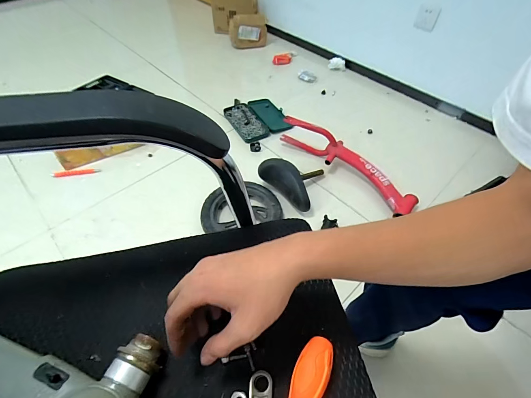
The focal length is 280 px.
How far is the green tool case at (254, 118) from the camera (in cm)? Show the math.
Endpoints: (231, 125), (292, 126)
Real size ≈ 28.0 cm
Apparent size = sqrt((292 - 231)^2 + (126 - 125)^2) = 61 px
Distance from the camera = focal length * real size / apparent size = 280 * 28.0 / 61 = 128.5 cm
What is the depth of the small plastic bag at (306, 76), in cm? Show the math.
Endpoints: (298, 73), (316, 81)
Real size ≈ 10.4 cm
Apparent size = sqrt((316 - 298)^2 + (81 - 73)^2) = 20 px
Distance from the camera = focal length * real size / apparent size = 280 * 10.4 / 20 = 145.6 cm
